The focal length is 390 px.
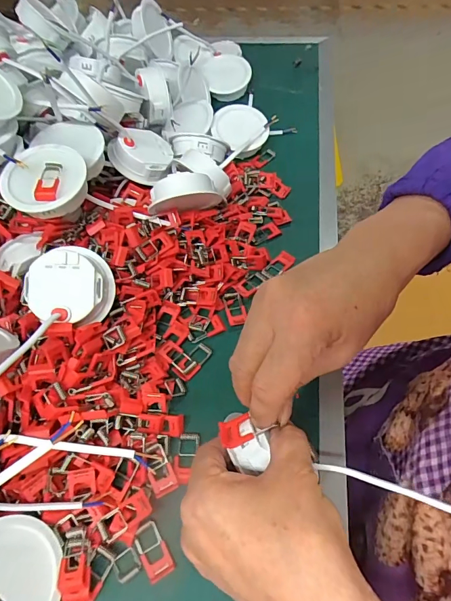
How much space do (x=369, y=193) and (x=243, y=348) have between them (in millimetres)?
1547

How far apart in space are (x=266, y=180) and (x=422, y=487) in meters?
0.348

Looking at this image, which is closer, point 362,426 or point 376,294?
point 376,294

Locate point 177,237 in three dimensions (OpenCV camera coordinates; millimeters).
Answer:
(-47, -62, 393)

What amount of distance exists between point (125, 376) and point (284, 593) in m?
0.203

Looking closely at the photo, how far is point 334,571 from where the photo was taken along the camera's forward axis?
157 millimetres

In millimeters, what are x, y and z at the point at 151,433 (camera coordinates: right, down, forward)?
(-57, 103, 305)

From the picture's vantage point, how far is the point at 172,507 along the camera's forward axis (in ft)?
0.936

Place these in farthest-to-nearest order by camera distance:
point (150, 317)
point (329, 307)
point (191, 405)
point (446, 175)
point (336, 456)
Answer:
point (150, 317) > point (191, 405) > point (336, 456) > point (446, 175) > point (329, 307)

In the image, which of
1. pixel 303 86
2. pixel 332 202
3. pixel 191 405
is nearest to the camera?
pixel 191 405

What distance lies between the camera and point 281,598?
15.8cm

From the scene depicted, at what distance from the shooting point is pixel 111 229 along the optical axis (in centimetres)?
36.5

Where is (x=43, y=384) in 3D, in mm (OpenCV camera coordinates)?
(-142, 66, 312)

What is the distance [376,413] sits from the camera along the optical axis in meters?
0.389

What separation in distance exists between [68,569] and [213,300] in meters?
0.225

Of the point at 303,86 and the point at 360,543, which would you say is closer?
the point at 360,543

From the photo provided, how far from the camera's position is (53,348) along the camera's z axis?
1.005 ft

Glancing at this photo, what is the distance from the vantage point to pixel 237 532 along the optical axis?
0.175m

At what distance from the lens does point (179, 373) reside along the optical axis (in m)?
0.339

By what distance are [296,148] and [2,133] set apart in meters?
0.363

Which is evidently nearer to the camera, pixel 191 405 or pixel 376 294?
pixel 376 294

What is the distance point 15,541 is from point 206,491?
0.141 meters

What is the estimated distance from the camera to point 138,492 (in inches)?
11.06
